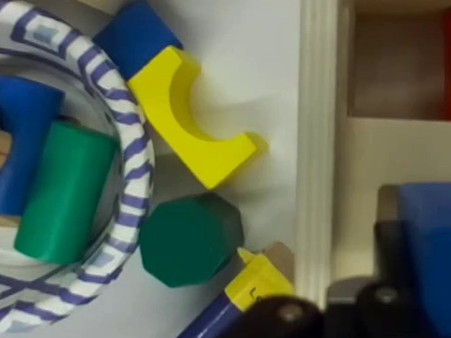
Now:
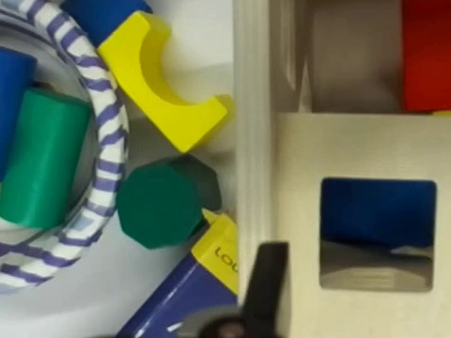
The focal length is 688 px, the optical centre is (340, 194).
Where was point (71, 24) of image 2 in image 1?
[103, 58]
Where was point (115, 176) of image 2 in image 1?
[138, 212]
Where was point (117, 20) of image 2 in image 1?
[149, 55]
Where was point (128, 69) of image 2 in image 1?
[157, 103]
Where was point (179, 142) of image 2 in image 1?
[206, 178]
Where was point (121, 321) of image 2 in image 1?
out of view
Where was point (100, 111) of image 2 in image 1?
[126, 145]
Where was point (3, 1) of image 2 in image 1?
[35, 33]
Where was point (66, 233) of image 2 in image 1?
[85, 269]
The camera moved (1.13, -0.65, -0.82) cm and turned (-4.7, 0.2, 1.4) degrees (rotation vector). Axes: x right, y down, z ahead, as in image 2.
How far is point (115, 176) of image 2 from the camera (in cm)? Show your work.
In image 1: (138, 212)
Lens distortion: small
Corrected for the turn = (138, 212) rotated by (4.7, -0.2, -1.4) degrees = (135, 160)
Disparity in x = 135 - 115 = 20 px
Pixels from centre = 135 - 340 = -205 px
Depth = (focal length × move right - pixels from centre × move ahead) / disparity = (688 × 1.13 - (-205) × (-0.82)) / 20 = (777.44 - 168.1) / 20 = 609.34 / 20 = 30.5 cm
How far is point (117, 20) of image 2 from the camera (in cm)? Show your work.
In image 1: (149, 55)
Lens distortion: small
Corrected for the turn = (149, 55) rotated by (4.7, -0.2, -1.4) degrees = (138, 0)
Disparity in x = 138 - 117 = 21 px
Pixels from centre = 138 - 340 = -202 px
Depth = (focal length × move right - pixels from centre × move ahead) / disparity = (688 × 1.13 - (-202) × (-0.82)) / 21 = (777.44 - 165.64) / 21 = 611.8 / 21 = 29.1 cm
